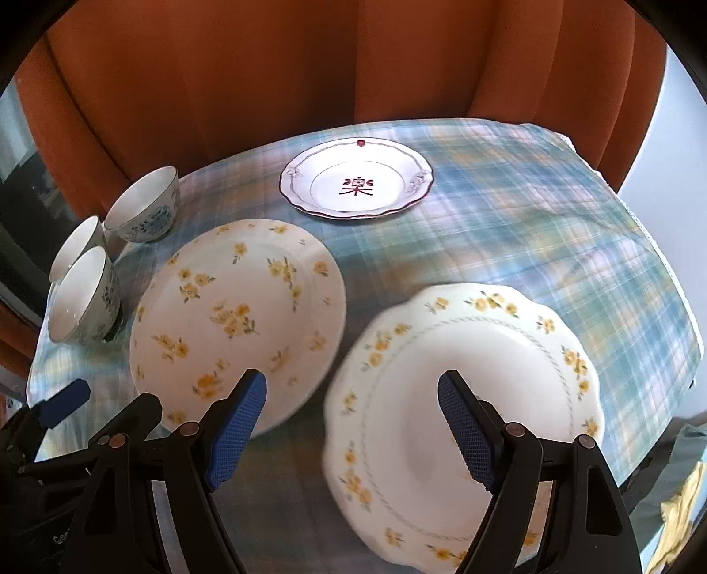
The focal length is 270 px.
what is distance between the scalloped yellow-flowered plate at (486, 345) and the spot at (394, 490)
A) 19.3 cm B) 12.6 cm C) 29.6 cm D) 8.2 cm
B
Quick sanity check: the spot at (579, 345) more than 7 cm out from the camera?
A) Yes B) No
A
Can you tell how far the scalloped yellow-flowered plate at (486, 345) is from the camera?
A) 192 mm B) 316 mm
A
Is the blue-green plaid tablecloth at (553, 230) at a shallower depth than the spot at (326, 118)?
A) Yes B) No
A
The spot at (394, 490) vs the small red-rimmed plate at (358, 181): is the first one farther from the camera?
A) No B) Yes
A
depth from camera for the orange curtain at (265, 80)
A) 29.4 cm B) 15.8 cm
A
